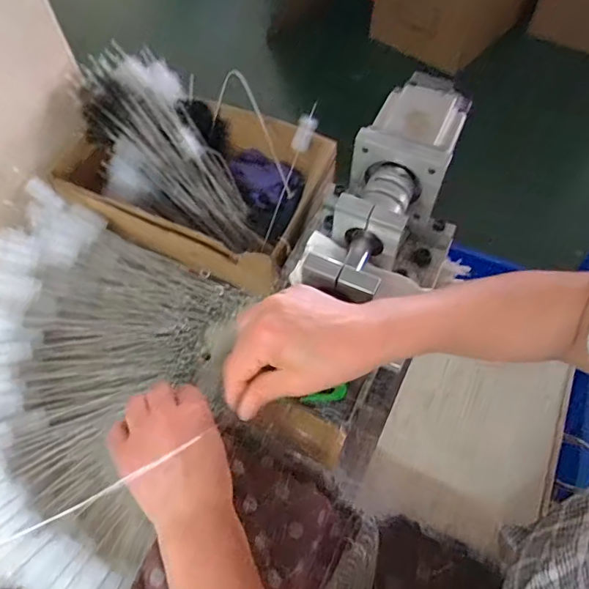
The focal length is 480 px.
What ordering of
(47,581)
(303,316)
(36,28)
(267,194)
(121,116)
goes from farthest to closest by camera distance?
(267,194) > (121,116) > (36,28) > (47,581) > (303,316)

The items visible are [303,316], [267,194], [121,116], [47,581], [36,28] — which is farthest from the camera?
[267,194]

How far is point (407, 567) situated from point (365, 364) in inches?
8.57

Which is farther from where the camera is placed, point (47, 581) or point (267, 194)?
point (267, 194)

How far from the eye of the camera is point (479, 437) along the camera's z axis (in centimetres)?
49.3

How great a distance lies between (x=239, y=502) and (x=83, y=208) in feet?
1.159

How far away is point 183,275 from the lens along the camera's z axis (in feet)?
1.780

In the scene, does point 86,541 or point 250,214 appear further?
point 250,214

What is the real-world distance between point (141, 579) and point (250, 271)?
11.70 inches

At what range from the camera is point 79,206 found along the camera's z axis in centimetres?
53.2

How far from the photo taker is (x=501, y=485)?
46.5cm

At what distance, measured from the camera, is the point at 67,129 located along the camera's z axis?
1.804 ft

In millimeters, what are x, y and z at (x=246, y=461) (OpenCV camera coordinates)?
(-41, 142, 411)

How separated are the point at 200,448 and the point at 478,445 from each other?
0.292 metres

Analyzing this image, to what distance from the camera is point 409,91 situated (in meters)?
0.481

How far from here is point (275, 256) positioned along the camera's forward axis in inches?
19.09

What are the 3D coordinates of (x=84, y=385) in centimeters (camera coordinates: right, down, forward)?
(-20.5, 8.9, 47.1)

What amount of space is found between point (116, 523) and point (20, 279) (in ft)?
0.824

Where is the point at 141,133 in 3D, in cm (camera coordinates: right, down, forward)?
(-17.4, -18.3, 55.0)

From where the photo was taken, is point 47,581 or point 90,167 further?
point 90,167

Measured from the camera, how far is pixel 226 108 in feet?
1.946

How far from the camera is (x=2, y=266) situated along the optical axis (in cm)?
47.7

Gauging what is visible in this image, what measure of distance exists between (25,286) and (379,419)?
38.0cm
